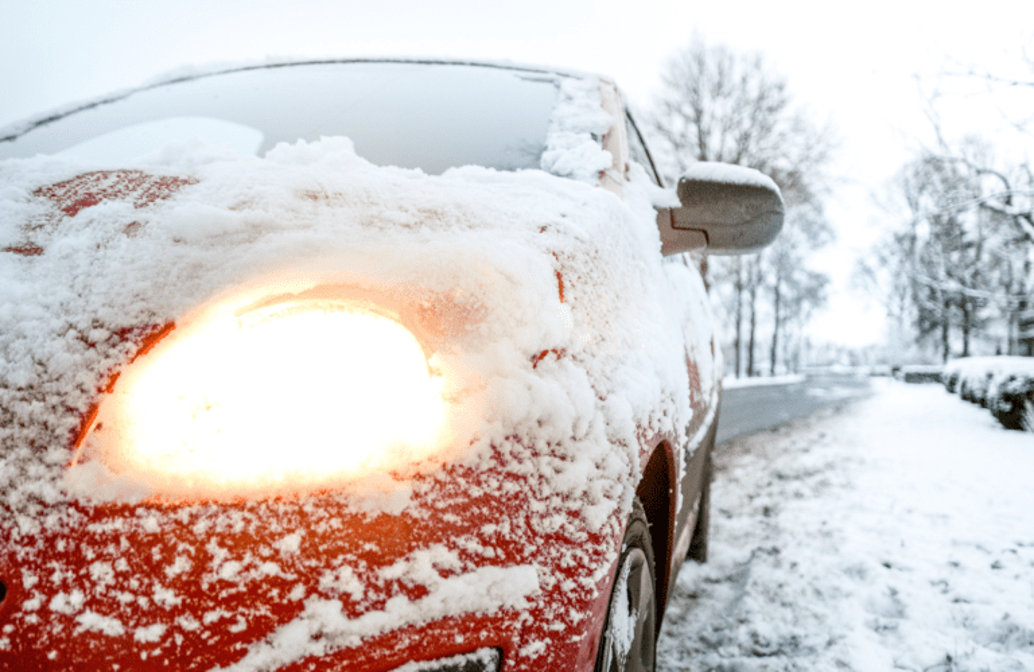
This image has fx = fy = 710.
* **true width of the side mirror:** 24.2 centimeters.
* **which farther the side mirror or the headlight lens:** The side mirror.
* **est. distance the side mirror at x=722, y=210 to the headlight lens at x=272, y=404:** 94.5 centimeters.
